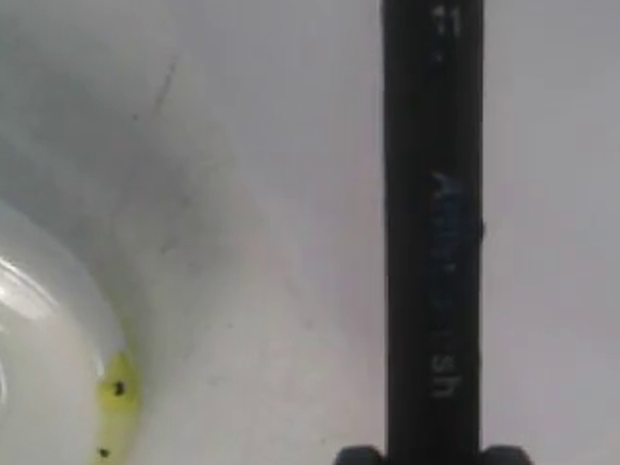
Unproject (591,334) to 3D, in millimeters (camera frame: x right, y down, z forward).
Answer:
(51, 19, 167)

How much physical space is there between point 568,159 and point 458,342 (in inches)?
2.74

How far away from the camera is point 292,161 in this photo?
0.15 meters

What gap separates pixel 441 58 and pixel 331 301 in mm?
69

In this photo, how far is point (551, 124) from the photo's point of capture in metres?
0.16

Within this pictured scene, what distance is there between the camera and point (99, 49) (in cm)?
14.6

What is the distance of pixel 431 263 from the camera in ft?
0.33

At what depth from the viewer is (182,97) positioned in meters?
0.15

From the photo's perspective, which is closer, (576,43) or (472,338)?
(472,338)

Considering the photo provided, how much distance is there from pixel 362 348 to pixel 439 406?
58mm

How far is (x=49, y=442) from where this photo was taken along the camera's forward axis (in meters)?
0.15

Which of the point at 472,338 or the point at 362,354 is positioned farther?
the point at 362,354

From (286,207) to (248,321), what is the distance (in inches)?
0.78

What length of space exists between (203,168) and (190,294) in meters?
0.02

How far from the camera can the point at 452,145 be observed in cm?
9.8

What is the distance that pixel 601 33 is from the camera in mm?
158

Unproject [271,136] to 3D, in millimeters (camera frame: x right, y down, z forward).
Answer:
(-6, -15, 152)

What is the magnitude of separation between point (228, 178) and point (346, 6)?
0.107ft

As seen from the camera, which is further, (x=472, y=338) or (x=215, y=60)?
(x=215, y=60)

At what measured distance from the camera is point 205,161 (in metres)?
0.15

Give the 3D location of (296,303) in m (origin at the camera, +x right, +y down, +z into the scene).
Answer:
(-0.002, 0.012, 0.157)
